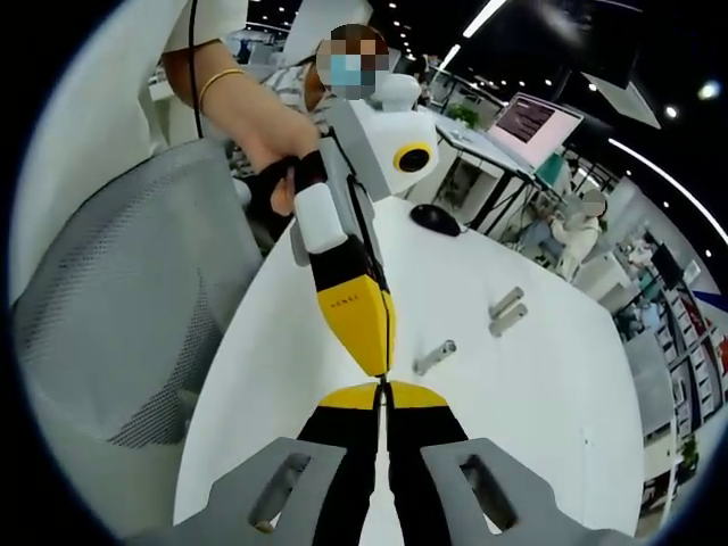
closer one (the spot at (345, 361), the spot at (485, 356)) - The spot at (345, 361)
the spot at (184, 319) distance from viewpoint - 0.178 meters
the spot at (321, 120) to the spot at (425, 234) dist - 0.532 meters
